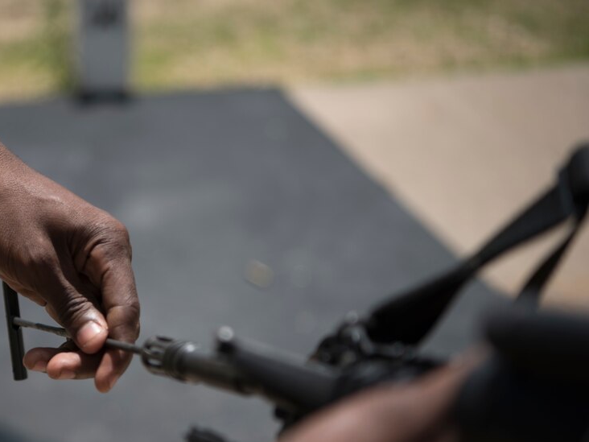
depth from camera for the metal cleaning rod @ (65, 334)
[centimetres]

87.7

